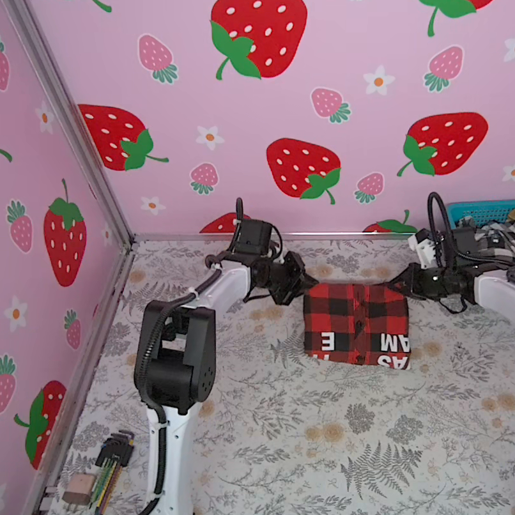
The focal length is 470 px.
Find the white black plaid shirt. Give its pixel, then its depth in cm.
(512, 241), 110.0 cm
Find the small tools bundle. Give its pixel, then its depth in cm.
(115, 453), 85.3 cm
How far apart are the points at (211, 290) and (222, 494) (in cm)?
39.4
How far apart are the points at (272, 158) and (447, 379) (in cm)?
63.6
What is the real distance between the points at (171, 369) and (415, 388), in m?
0.535
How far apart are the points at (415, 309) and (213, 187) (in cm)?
57.7
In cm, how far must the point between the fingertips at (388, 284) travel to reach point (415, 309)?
10.7
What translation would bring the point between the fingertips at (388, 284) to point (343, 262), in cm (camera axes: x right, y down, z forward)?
-9.3, -5.6, 14.7
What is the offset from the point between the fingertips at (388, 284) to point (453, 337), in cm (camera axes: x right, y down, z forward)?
14.6, 11.8, 0.6
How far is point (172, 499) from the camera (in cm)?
64.0
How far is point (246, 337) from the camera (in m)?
1.042
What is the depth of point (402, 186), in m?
1.152
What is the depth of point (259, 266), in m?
0.832
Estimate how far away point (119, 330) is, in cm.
105.3
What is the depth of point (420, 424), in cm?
91.3
